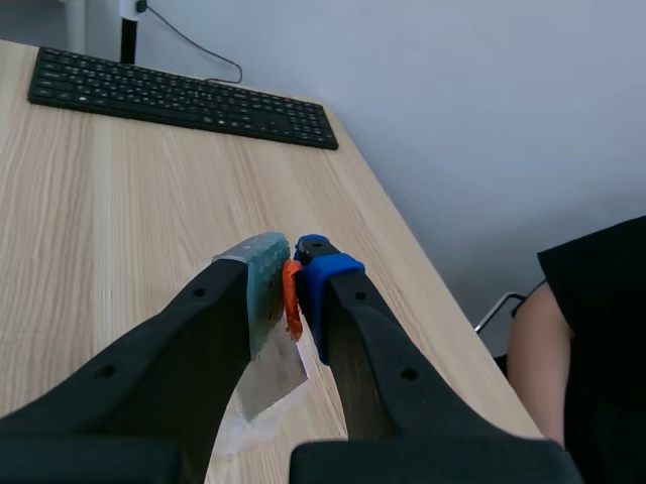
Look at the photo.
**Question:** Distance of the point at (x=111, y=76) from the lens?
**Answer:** 525 mm.

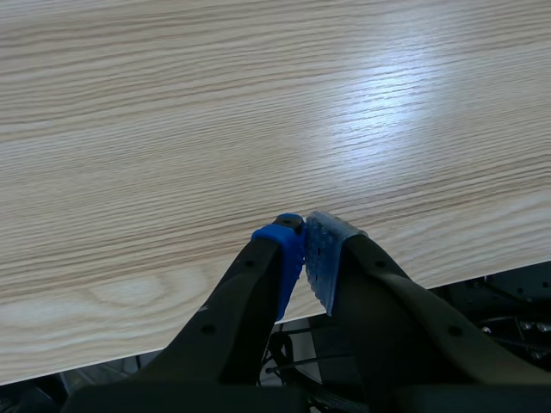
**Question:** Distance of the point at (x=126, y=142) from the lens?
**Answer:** 181 mm.

